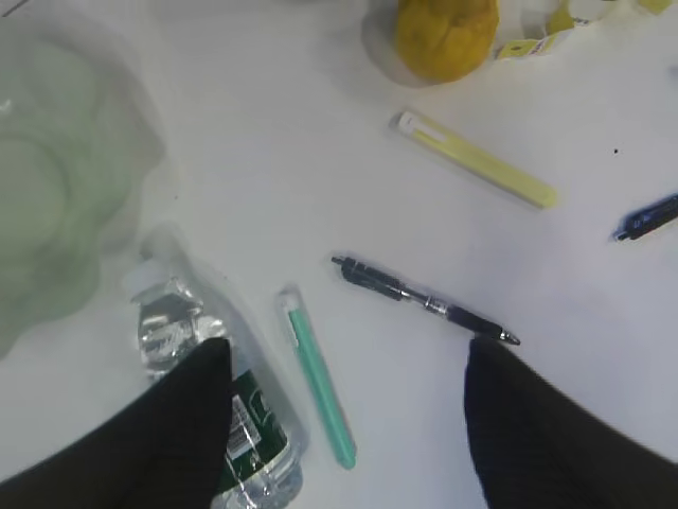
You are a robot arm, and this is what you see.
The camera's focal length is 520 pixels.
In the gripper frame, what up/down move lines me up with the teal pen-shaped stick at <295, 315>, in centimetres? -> 11.0 centimetres down
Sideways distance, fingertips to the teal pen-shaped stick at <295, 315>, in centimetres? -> 3.5 centimetres left
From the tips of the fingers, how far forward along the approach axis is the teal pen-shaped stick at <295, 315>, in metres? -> about 0.221 metres
